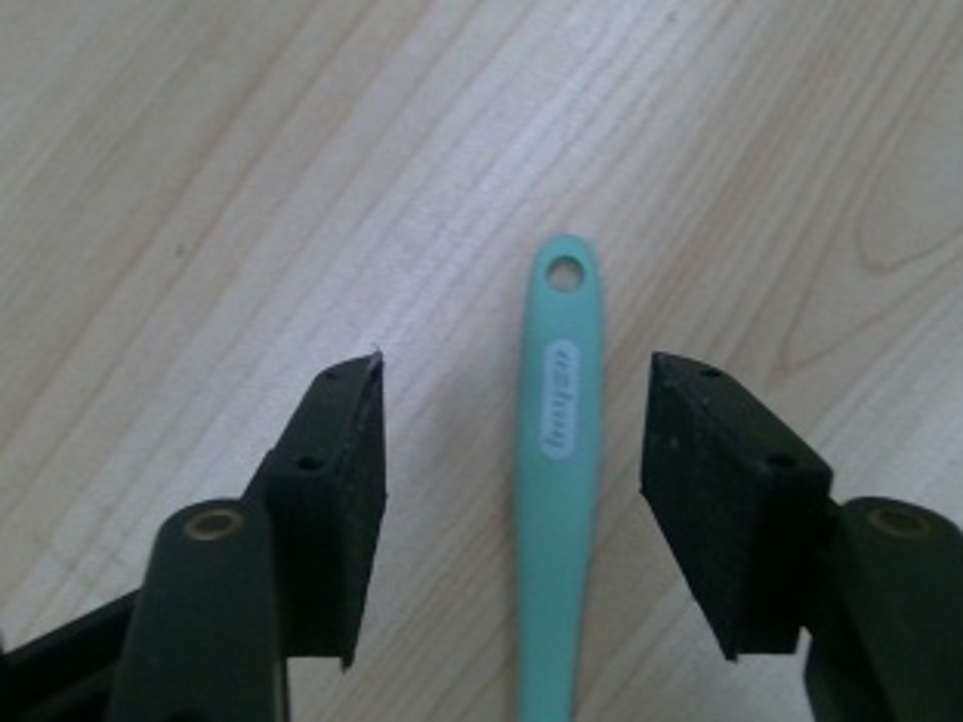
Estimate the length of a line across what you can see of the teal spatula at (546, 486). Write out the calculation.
Physical span ≈ 1.7 cm
Opposite edges: (517, 486), (598, 488)
Span in the image = √((598 − 517)² + (488 − 486)²) = 81 px
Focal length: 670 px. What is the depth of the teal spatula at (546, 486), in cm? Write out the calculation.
Distance = focal length × physical span ÷ span in the image = 670 × 1.7 ÷ 81 = 14.1 cm
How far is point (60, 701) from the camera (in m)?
0.061
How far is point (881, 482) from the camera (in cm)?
14.2
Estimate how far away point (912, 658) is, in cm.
5.2
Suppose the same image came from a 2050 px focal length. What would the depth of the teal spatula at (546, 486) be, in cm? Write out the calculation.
Distance = focal length × physical span ÷ span in the image = 2050 × 1.7 ÷ 81 = 43.0 cm
